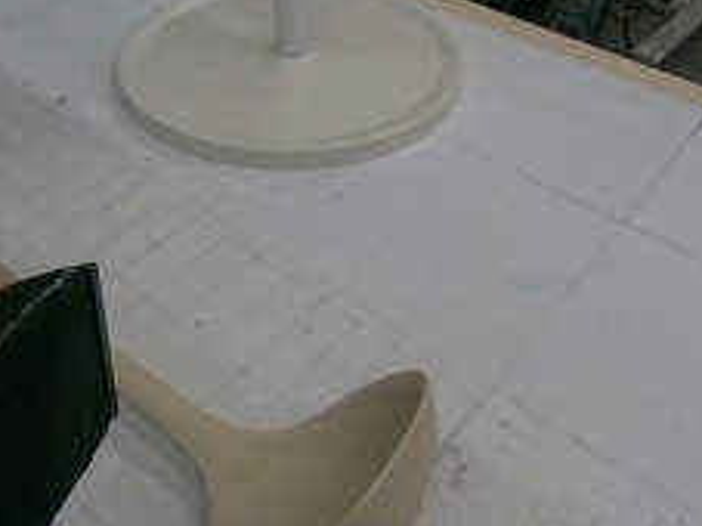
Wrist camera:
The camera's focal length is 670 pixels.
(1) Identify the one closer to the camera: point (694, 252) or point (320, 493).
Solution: point (320, 493)
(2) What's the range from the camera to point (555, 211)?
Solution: about 33.1 cm
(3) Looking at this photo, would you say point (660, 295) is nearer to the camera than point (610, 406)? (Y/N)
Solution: N
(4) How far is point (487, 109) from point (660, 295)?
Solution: about 15.5 cm
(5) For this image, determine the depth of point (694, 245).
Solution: about 31.7 cm
